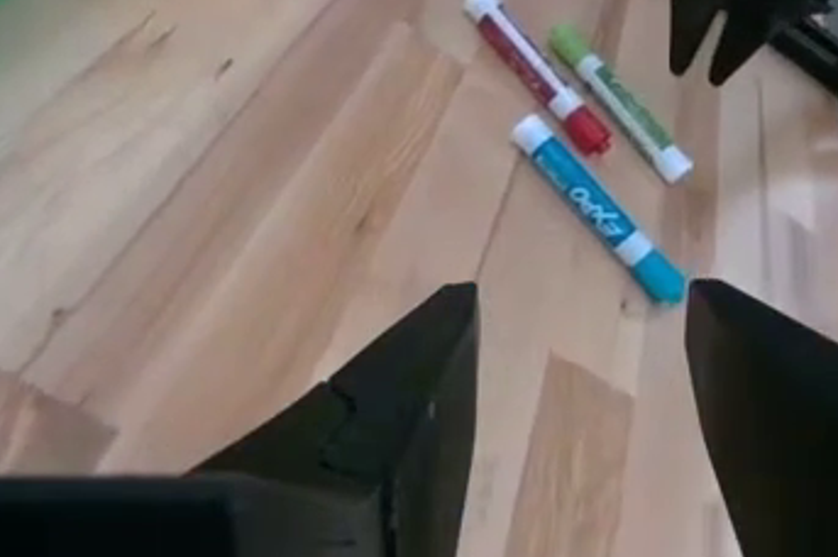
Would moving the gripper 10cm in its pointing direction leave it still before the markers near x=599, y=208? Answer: yes
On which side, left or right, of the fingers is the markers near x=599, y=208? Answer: right
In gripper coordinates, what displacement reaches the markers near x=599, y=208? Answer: 3.0cm right; 9.4cm down; 27.8cm forward
